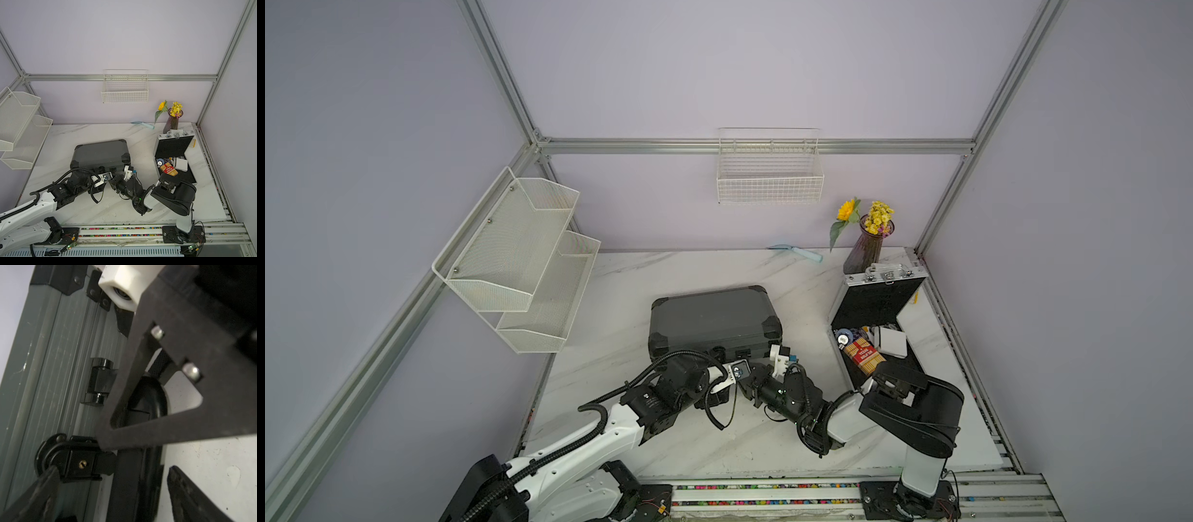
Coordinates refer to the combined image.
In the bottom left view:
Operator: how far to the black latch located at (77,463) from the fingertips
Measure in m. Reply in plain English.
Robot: Distance from the fingertips to the black latch located at (77,463): 0.031 meters.
